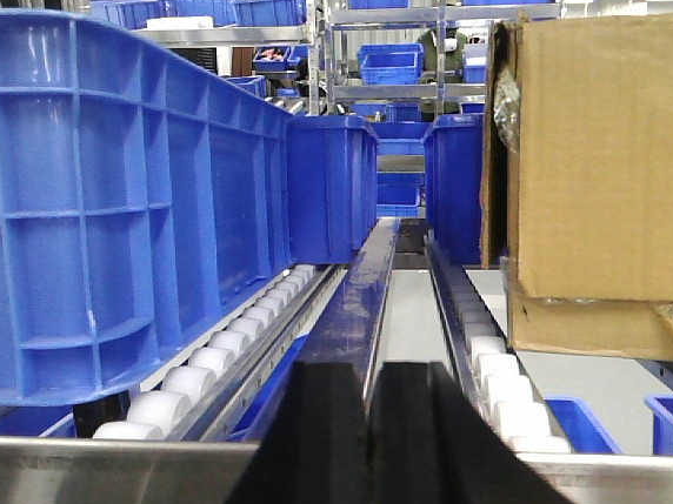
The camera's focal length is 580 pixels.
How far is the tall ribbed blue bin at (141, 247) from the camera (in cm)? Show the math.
Real size ≈ 15.9 cm
Opposite edges: (141, 38), (141, 380)
Size in the image = 380 − 38 = 342 px
Distance from the camera = focal length × real size / size in the image = 580 × 15.9 / 342 = 27.0 cm
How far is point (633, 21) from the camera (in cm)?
31.0
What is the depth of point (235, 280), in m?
0.437
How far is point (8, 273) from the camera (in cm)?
23.7
